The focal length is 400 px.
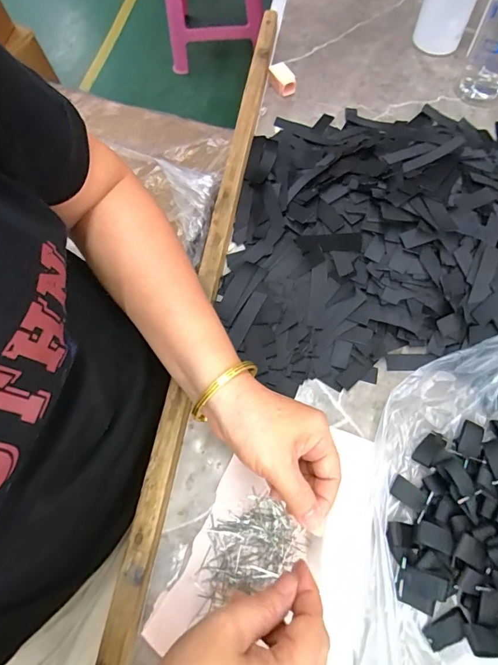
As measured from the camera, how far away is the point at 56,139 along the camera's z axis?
0.268 m

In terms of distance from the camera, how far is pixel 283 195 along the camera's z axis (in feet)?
1.399

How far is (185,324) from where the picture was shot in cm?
30.6

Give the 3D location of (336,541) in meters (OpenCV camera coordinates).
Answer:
(0.073, 0.167, 0.340)

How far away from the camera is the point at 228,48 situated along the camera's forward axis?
1.356 m

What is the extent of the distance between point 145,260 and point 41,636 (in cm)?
33.2

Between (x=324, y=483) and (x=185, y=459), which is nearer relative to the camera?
(x=324, y=483)

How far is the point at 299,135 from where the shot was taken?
1.551 feet

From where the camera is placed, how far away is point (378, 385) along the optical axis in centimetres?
36.9

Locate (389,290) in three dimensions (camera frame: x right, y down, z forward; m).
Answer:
(0.130, -0.040, 0.359)

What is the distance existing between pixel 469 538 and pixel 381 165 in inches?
12.70

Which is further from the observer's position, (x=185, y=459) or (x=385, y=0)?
(x=385, y=0)

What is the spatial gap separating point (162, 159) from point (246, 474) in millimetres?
570

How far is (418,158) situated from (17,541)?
438 mm

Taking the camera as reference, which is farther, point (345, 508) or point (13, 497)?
point (345, 508)

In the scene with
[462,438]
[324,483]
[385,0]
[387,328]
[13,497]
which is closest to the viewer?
[13,497]

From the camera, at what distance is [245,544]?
335 mm

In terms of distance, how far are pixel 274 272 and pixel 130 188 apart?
15.5 centimetres

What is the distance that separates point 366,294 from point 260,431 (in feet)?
0.565

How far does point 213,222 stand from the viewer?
16.20 inches

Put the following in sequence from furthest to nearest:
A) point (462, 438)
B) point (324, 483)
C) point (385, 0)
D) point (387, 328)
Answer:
point (385, 0), point (387, 328), point (462, 438), point (324, 483)

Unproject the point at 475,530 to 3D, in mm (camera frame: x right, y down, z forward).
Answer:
(166, 142, 295)

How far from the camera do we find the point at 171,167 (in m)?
0.700
